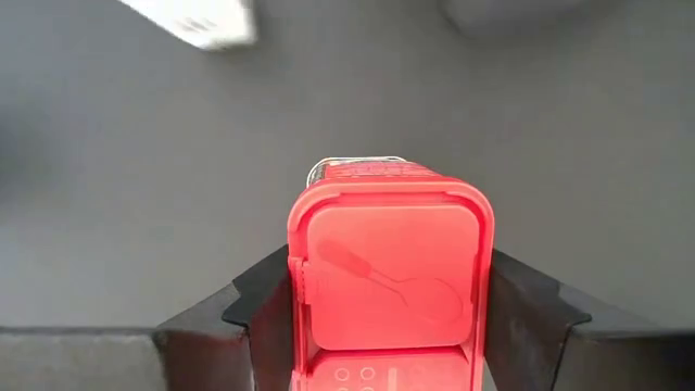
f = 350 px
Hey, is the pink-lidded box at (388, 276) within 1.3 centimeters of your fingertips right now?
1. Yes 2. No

2

